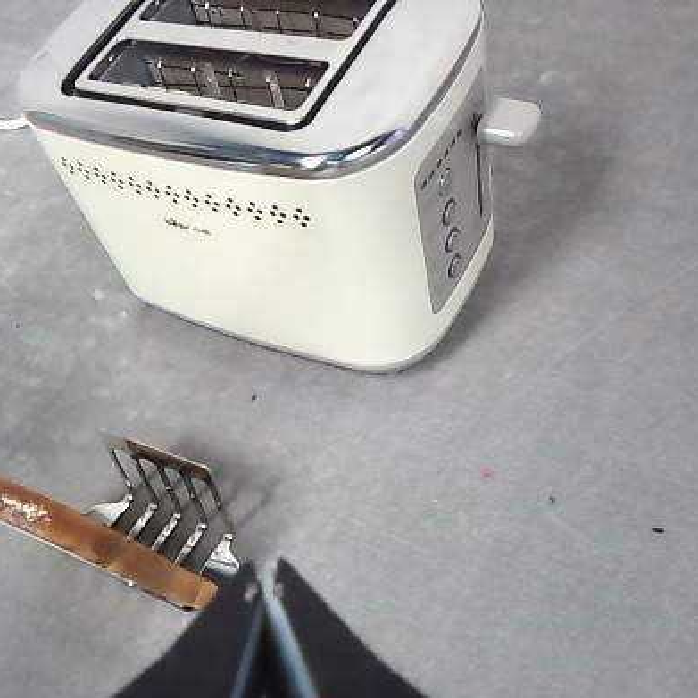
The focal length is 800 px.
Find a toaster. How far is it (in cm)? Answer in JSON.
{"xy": [270, 231], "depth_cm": 41.5}
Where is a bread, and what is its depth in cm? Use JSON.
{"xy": [65, 529], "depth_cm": 36.4}
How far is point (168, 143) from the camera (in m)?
0.400
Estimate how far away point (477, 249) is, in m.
0.488
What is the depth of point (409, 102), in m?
0.367
